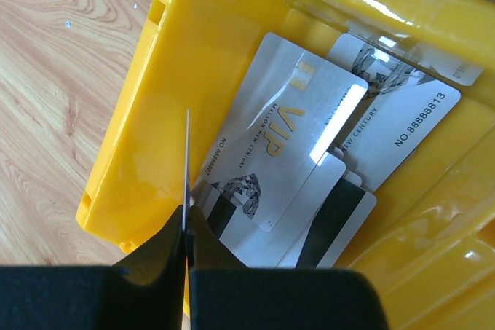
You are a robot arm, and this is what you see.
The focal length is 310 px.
lateral delta fingertips to the gold VIP card at 298,96 5.1 cm right
How much do the fingers need to go left or right to get in line with the R-most yellow bin at 458,169? 10.6 cm right
What's the remaining forward stroke to the gold VIP card at 298,96? 4.0 cm
